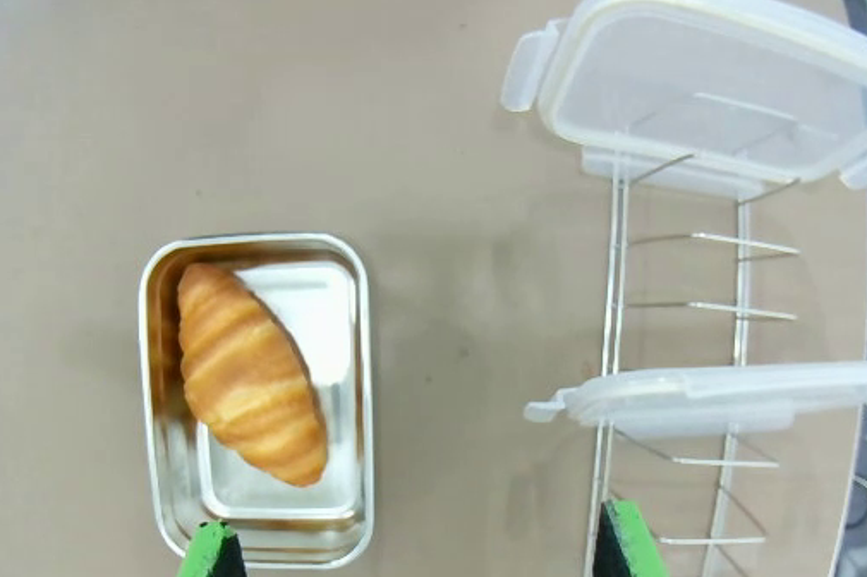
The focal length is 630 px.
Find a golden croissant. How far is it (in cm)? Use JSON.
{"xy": [246, 376], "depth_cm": 33.5}
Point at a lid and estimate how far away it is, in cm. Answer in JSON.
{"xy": [742, 83], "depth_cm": 24.3}
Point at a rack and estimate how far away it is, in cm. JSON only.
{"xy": [739, 454], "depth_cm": 38.5}
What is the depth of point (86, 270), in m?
0.38
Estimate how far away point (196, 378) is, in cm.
33.9
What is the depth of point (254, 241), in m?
0.33
